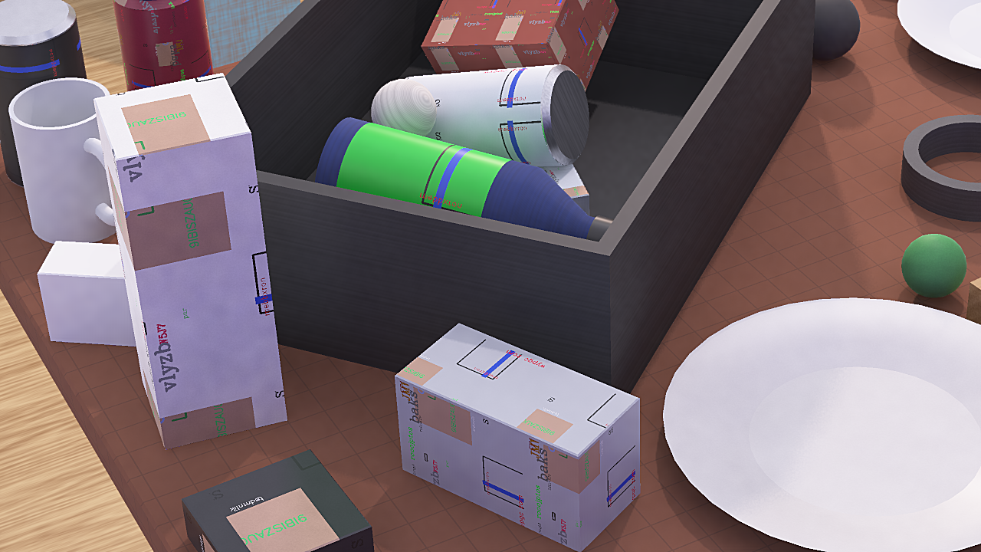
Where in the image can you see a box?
(519, 34)

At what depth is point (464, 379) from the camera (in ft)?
3.829

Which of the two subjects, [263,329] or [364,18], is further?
[364,18]

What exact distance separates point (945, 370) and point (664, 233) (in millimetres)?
184

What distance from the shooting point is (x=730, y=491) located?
3.822 ft

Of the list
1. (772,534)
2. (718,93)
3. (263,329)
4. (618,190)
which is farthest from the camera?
(618,190)

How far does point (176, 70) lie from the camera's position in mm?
1509

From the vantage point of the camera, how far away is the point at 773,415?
48.55 inches

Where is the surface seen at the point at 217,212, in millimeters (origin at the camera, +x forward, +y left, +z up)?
(1159, 149, 34)

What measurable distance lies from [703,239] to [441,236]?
0.684 ft

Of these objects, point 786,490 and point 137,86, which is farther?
point 137,86

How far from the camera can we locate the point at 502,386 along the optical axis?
3.808ft

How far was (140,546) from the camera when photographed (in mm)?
2461

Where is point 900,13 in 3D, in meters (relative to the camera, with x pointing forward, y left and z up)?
(1.585, -0.305, 0.196)

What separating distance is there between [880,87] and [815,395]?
1.207ft

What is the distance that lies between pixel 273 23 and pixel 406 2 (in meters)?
1.769

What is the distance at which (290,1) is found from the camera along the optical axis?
3.289m

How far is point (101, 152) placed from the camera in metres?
1.362
